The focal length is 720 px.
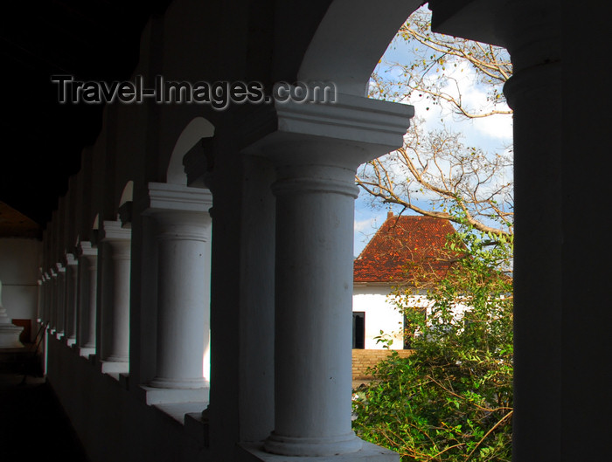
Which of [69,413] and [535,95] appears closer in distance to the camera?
[535,95]

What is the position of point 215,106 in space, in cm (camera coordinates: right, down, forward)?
(-49, -67, 392)

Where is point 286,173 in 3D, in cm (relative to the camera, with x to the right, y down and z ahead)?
(-9, -25, 314)

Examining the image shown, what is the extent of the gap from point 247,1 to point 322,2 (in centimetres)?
90

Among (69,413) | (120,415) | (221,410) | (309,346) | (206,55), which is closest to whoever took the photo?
(309,346)

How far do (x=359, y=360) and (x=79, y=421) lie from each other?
7912 millimetres

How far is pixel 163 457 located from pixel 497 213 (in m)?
5.33

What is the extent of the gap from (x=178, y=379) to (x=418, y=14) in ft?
22.3

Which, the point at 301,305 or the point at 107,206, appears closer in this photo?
the point at 301,305

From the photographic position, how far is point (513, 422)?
1.75 meters

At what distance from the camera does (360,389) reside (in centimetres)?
764

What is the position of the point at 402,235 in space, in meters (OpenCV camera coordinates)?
(1.43, 0.06, 10.66)

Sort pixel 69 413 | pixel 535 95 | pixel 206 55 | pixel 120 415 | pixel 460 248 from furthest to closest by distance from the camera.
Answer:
1. pixel 69 413
2. pixel 460 248
3. pixel 120 415
4. pixel 206 55
5. pixel 535 95

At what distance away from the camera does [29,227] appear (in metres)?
28.5

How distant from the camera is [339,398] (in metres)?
2.99

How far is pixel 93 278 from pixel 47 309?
9.49 m

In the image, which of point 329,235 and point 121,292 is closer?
point 329,235

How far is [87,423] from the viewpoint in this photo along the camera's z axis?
28.2ft

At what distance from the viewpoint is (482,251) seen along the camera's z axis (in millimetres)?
7641

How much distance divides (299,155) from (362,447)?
4.12 ft

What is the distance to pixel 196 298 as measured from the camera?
211 inches

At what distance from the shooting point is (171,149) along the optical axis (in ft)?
17.2

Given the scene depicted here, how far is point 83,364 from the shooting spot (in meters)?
9.60
